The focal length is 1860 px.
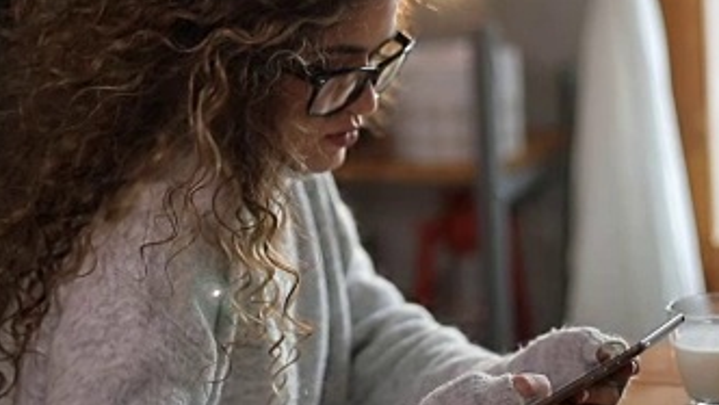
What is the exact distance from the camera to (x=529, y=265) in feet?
10.2

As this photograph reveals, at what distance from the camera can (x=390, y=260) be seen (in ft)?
10.6

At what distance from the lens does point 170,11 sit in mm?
1577

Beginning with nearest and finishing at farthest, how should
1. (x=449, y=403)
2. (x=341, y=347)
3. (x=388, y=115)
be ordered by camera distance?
(x=449, y=403) → (x=341, y=347) → (x=388, y=115)

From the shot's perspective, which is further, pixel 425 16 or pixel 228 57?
pixel 425 16

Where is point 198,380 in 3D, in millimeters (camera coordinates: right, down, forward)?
(-133, 146, 1539)

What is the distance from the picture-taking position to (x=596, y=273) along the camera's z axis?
2819mm

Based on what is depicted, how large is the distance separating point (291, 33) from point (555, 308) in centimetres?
160

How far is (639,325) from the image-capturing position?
2785mm

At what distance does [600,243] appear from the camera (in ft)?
9.21

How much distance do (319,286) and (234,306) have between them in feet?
0.84

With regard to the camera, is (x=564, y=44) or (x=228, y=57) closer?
(x=228, y=57)

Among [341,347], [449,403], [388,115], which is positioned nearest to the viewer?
[449,403]

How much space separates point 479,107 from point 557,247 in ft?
1.32

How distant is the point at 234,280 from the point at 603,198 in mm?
1288

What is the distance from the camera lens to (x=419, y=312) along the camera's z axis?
1952 millimetres

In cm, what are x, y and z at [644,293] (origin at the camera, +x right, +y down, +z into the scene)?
(42, 13, 278)

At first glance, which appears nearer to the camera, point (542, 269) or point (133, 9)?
point (133, 9)

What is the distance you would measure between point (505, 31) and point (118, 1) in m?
1.49

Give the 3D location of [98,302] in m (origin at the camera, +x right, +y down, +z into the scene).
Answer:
(-0.22, 0.08, 1.54)

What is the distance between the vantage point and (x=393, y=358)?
190 cm

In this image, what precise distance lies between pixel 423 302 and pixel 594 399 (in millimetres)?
1515

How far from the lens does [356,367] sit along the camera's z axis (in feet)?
6.35
